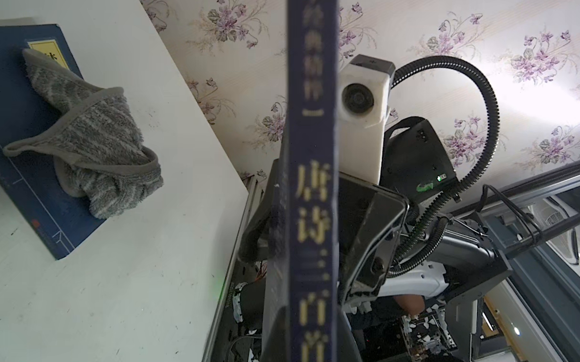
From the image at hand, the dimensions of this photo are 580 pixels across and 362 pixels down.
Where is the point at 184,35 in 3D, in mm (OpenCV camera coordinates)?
(-220, -290, 661)

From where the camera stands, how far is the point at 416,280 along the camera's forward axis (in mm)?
434

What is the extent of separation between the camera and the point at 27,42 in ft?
1.034

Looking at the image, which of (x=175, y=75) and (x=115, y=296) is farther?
(x=175, y=75)

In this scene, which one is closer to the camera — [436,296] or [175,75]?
[436,296]

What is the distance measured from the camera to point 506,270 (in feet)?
1.493

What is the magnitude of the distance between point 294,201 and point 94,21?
501 millimetres

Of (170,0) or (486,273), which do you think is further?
(170,0)

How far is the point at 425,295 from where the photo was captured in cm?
49.6

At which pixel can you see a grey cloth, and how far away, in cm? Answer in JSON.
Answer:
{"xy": [96, 135], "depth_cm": 31.6}

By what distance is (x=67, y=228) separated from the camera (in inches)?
12.08

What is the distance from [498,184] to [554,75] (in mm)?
270

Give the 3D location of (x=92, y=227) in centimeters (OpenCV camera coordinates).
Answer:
(-18.7, 3.9, 33.0)

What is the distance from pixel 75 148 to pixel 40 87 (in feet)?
0.213

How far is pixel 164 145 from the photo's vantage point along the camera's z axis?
49.8 centimetres

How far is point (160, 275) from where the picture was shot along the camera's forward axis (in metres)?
0.408

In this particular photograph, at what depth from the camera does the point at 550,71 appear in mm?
652

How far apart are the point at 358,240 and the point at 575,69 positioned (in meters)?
0.782
